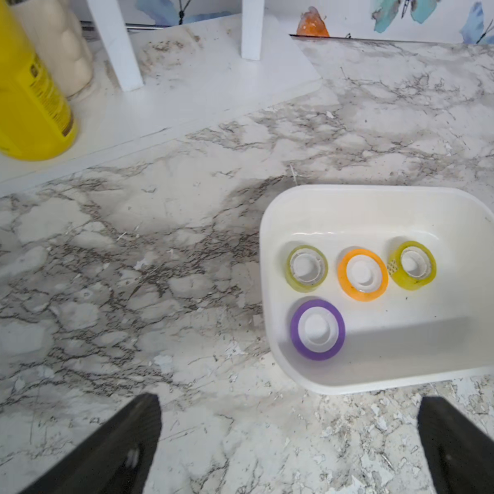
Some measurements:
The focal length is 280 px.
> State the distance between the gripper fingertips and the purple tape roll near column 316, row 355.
about 16.6 centimeters
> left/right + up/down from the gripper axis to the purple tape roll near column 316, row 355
right 2.6 centimeters, down 10.7 centimeters
